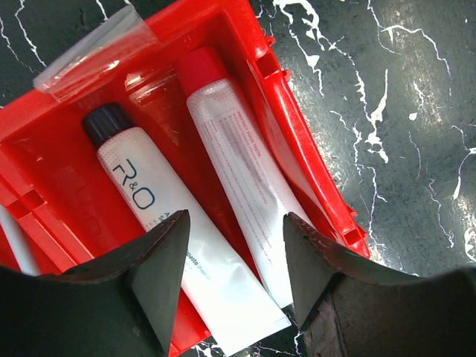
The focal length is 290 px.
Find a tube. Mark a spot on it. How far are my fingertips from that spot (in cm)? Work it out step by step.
Where the fingertips would meet: at (235, 218), depth ~ 14.9 cm
Tube: at (233, 305), depth ~ 17.5 cm
Ahead = object depth - fingertip depth = 17.5 - 14.9 = 2.6 cm
Right of the fingertips ~ -0.1 cm
Down from the fingertips ~ 5.6 cm
Straight-line distance = sqrt(ahead**2 + right**2 + down**2) = sqrt(2.6**2 + (-0.1)**2 + 5.6**2) = 6.2 cm
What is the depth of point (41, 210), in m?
0.124
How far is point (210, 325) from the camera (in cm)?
18.0
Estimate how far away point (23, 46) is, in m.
0.173
